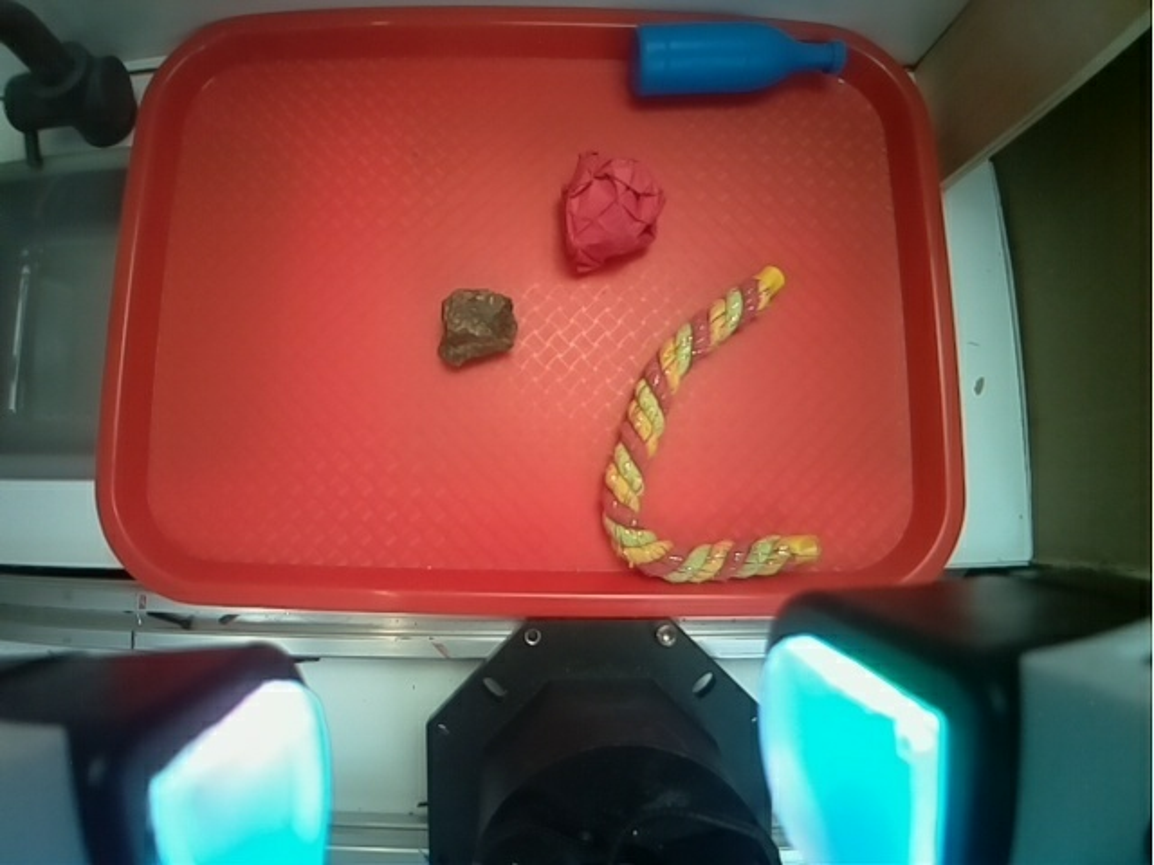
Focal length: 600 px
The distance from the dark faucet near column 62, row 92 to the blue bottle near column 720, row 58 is 33 centimetres.
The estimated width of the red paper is 4 centimetres.
